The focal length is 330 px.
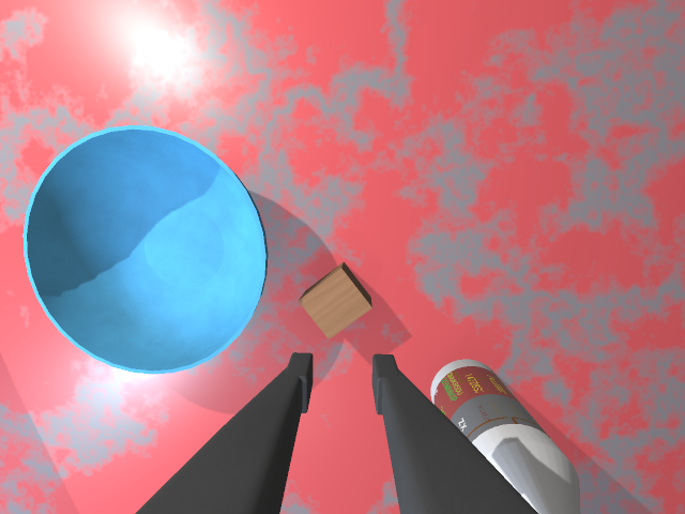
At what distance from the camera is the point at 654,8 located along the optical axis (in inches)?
10.82

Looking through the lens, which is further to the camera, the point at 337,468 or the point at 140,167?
the point at 337,468

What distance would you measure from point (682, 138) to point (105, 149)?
1.591 ft

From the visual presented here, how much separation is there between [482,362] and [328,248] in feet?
0.607

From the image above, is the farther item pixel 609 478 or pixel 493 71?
pixel 609 478

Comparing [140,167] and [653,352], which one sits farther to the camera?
[653,352]

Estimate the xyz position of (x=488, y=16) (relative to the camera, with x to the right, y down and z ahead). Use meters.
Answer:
(0.125, -0.206, 0.282)

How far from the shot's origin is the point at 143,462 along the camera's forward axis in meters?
0.353

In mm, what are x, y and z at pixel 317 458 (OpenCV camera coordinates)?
(-26, 208, 341)

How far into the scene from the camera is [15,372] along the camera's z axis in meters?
0.348

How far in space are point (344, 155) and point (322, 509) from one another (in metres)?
0.362

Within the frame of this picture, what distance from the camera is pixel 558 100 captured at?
0.943 feet

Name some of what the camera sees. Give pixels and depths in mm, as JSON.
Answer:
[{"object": "bottle", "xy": [507, 436], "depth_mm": 210}, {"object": "block", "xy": [336, 301], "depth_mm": 280}, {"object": "bowl", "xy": [145, 250], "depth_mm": 320}]

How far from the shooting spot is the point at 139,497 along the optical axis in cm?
35.8

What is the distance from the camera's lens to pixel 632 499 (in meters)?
0.328

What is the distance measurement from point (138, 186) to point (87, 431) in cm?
26.8

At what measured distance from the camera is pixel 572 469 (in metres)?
0.200

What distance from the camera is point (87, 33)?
302 mm
